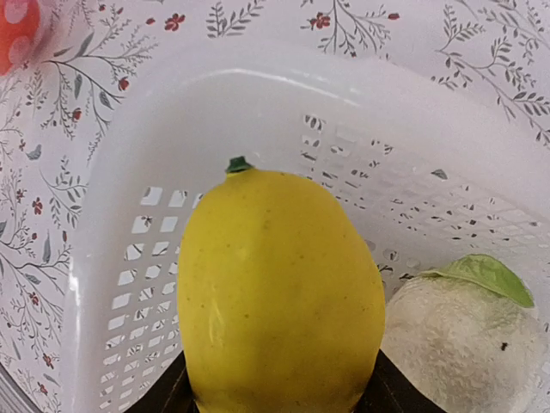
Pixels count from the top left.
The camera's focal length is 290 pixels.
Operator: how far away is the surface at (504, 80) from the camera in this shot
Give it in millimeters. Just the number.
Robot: 148
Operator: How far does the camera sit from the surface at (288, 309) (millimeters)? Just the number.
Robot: 61
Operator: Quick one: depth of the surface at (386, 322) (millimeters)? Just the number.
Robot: 118
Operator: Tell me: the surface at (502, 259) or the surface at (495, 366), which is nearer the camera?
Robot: surface at (495, 366)
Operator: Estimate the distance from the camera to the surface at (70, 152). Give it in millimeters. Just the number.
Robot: 198
